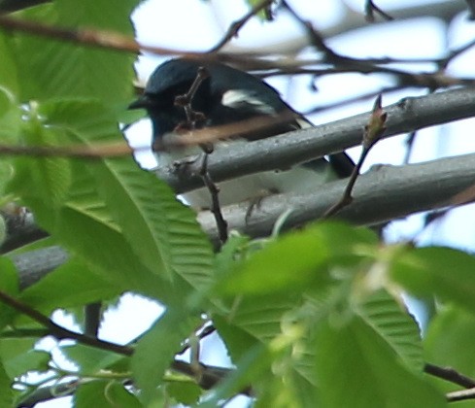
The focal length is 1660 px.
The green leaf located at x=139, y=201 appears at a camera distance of 71 cm.
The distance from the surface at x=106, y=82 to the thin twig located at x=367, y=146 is 13 cm.
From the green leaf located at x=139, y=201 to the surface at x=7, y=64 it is 13 cm.
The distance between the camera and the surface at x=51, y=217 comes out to 75 cm.
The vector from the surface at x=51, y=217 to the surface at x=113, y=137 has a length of 7 cm.
